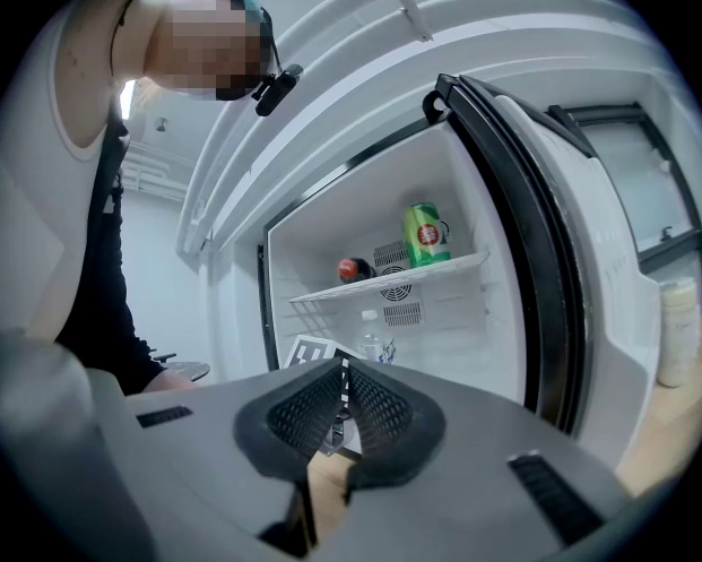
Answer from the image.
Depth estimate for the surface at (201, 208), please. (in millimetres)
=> 1249 mm.
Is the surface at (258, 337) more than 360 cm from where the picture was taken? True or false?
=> False.
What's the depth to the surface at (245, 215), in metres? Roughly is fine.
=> 1.41 m.
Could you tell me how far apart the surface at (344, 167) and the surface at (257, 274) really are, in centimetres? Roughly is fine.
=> 171 cm.
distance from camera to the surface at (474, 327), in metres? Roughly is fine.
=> 0.29 m.
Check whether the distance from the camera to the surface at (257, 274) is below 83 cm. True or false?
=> False.
